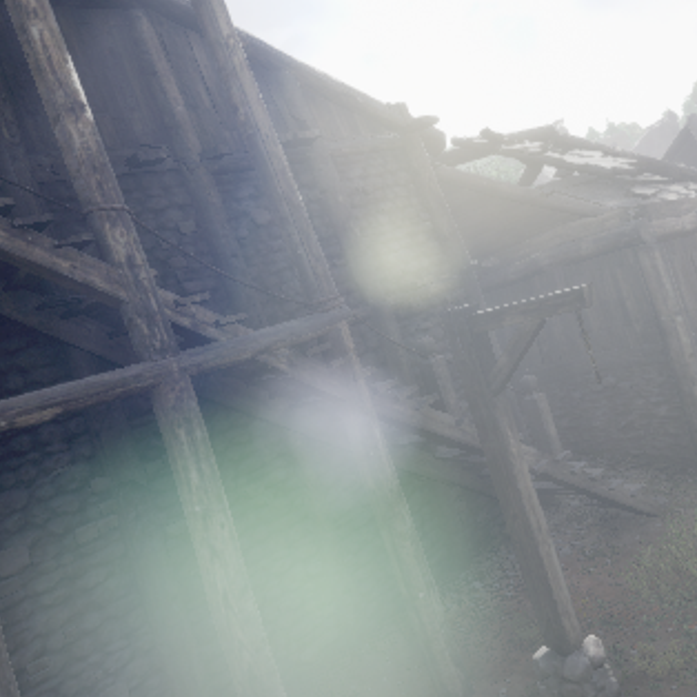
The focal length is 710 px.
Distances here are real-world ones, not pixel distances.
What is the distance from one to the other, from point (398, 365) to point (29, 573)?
6.32 m

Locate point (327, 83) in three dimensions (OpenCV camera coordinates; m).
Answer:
(-0.36, -4.70, 12.46)

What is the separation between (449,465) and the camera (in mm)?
12402

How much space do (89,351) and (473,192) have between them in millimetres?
10808

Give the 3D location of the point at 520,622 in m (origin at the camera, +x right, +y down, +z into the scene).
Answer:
(2.46, 3.89, 10.11)

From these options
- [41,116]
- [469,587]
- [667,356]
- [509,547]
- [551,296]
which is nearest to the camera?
[551,296]

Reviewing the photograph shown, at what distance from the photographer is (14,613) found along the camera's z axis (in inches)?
323

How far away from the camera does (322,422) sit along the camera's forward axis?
36.0 feet

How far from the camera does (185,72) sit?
10.9 m

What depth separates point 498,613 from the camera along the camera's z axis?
10.5 meters

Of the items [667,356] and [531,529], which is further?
[667,356]

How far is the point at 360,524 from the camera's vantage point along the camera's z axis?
1122 cm

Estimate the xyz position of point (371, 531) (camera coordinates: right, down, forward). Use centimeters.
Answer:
(39, 289, 1133)

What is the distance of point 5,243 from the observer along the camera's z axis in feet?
22.3

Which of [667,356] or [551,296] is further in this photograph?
[667,356]

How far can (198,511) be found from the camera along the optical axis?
7.38 meters

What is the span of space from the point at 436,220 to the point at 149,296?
291 inches

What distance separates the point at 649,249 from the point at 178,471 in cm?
1059

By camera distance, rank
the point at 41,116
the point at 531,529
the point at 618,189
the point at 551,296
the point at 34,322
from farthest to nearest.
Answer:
the point at 618,189 → the point at 41,116 → the point at 34,322 → the point at 531,529 → the point at 551,296

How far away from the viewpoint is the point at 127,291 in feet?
24.2

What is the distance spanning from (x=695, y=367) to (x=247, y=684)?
10.5m

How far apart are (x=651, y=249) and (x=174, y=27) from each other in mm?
9662
